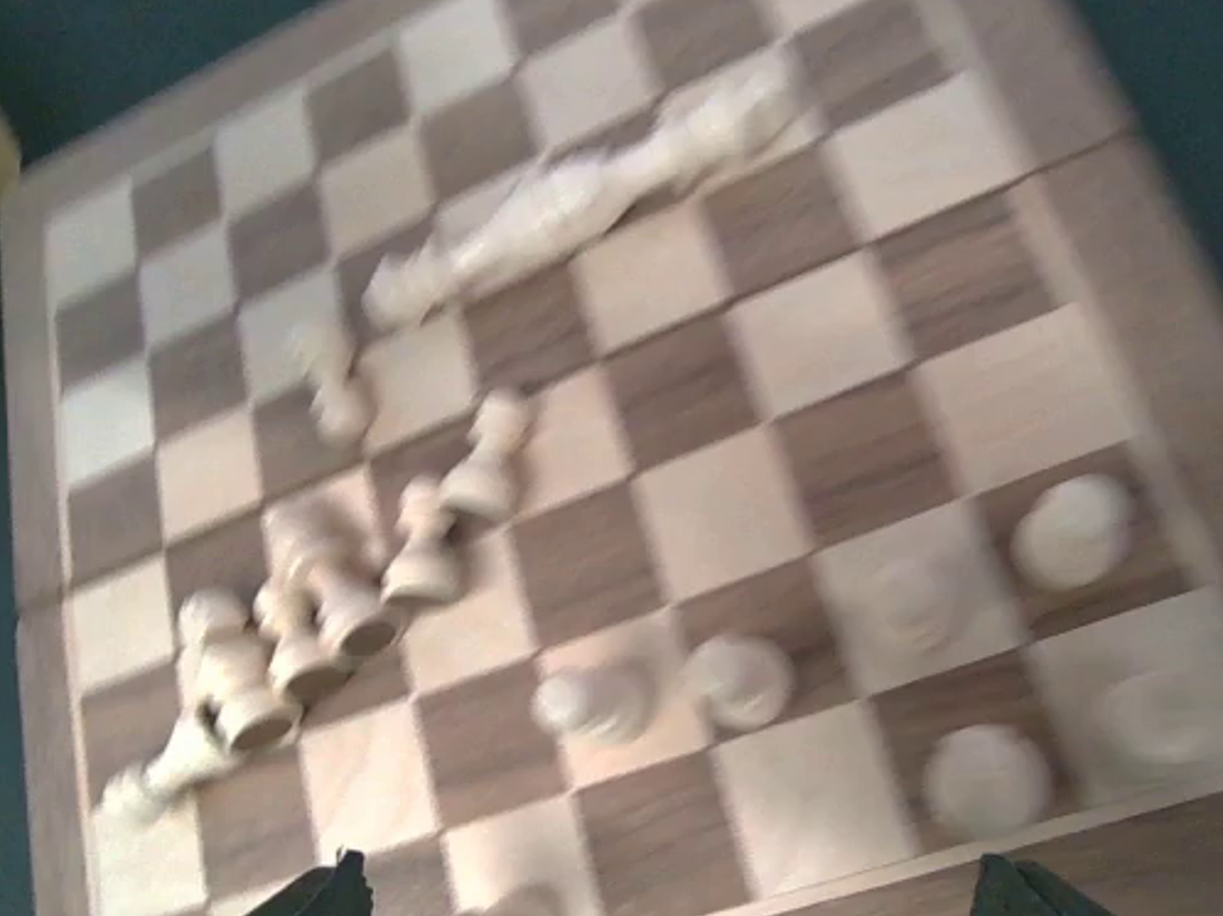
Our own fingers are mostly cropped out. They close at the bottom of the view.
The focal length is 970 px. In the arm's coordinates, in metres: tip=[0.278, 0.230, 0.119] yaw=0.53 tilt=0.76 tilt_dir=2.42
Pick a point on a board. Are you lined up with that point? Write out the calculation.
Board: pixel (821, 369)
Where the gripper would land if lowered vertically: (809, 878)
Offset right in the image ≈ 0.007 m
Offset up in the image ≈ 0.100 m
Image right, in the arm's axes = (cos(yaw), sin(yaw)) = (cos(0.53), sin(0.53)) = (0.863, 0.506)
Image up, in the arm's axes = (-sin(yaw), cos(yaw)) = (-0.506, 0.863)
Move = offset right × image right + offset up × image up = 0.007 × (0.863, 0.506) + 0.100 × (-0.506, 0.863) = (-0.045, 0.090) m
Target = tip + move = (0.278, 0.230) + (-0.045, 0.090) = (0.233, 0.320) m
Length of the move = √((-0.045)² + 0.090²) = 0.101 m
Lined up (within 0.02 m)? 0.101 ≥ 0.02, so no
